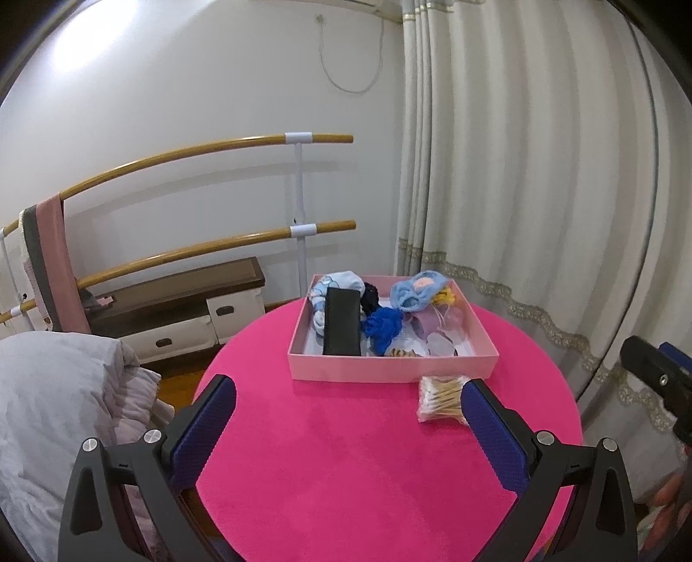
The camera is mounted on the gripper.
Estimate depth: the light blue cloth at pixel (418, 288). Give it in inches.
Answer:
That's 17.8in.
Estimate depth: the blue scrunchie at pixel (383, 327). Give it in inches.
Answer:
That's 16.6in.
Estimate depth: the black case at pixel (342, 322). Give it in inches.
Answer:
That's 16.4in.
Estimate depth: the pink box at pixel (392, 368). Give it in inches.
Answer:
That's 14.5in.
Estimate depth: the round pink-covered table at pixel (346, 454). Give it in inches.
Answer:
That's 10.9in.
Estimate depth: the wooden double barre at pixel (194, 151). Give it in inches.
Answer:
That's 36.6in.
